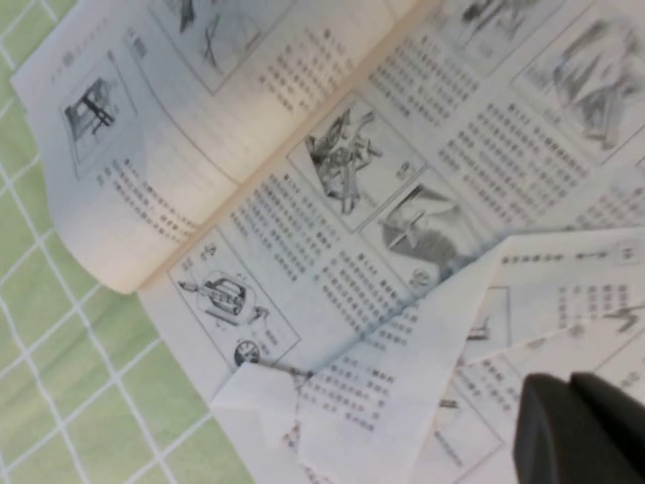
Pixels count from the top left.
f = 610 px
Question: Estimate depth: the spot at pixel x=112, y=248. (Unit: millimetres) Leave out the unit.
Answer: 294

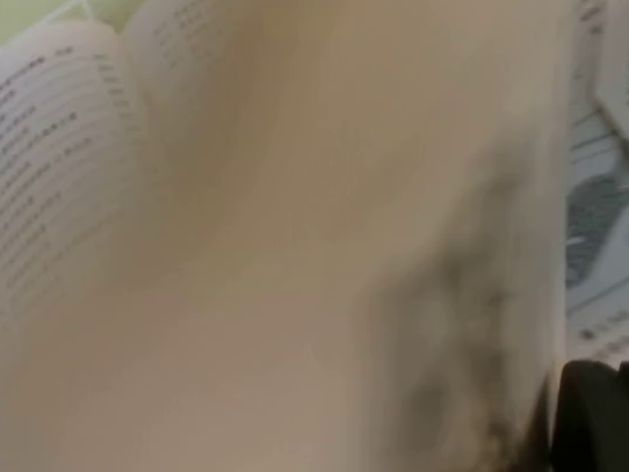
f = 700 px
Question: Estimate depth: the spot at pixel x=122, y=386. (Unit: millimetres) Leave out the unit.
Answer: 196

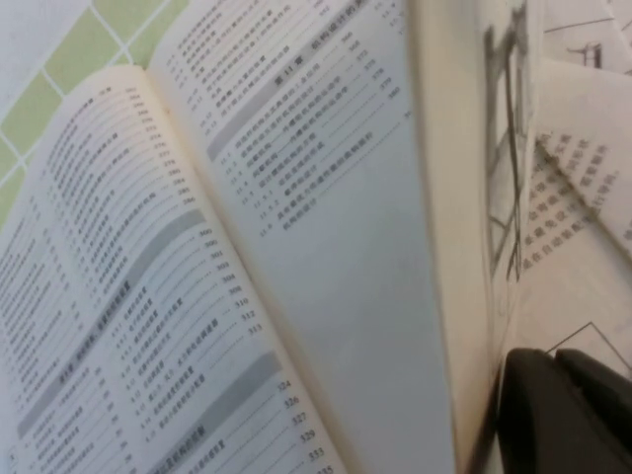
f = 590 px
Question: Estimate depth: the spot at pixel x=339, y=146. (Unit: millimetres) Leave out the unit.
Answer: 209

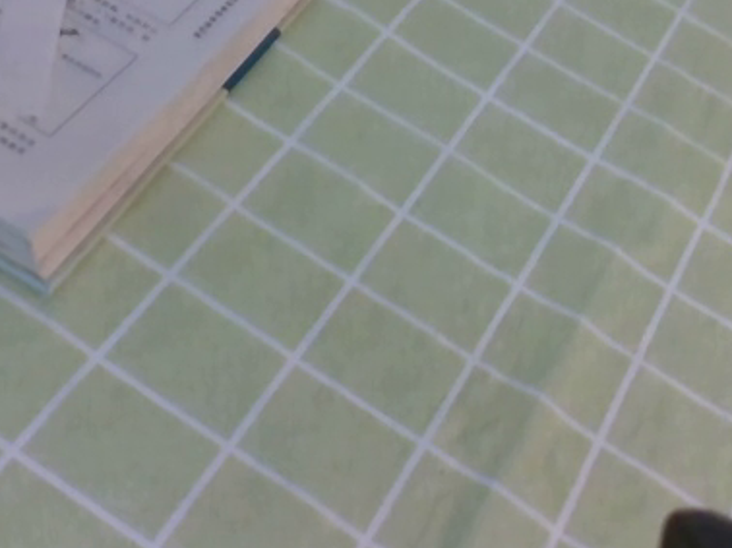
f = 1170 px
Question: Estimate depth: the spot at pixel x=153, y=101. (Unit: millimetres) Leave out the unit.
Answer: 380

